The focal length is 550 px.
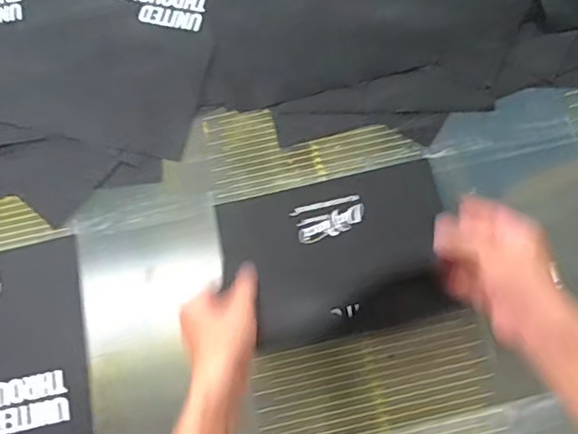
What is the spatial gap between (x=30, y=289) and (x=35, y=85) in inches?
11.64

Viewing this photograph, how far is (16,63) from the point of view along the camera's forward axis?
0.803 metres

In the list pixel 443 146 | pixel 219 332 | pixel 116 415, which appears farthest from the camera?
pixel 443 146

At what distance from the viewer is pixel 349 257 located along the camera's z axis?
71.4cm

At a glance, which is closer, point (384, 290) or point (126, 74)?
point (384, 290)

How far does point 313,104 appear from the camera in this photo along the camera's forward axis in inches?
30.88

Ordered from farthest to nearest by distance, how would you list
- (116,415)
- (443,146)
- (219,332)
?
(443,146), (116,415), (219,332)

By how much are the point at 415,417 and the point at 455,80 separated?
453 millimetres

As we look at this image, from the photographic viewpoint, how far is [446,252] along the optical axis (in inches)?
20.14

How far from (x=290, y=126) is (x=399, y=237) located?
0.216m

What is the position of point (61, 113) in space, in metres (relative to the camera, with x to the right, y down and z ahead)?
(-0.323, -0.147, 0.786)

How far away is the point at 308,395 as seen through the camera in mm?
667

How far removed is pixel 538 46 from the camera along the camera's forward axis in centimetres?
78.7

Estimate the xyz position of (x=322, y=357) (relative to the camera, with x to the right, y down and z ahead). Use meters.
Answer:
(0.041, 0.171, 0.676)

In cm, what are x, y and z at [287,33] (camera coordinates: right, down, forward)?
(-0.2, -26.9, 80.9)

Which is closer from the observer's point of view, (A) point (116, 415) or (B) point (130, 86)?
(A) point (116, 415)

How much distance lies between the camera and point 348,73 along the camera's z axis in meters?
0.787

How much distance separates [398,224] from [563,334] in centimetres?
31.1

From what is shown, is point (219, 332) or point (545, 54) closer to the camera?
point (219, 332)

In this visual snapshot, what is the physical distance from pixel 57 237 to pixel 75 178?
8.5 centimetres

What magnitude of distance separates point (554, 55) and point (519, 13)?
7.9cm

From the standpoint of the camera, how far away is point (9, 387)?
2.252 feet

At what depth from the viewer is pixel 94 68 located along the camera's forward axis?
2.633ft
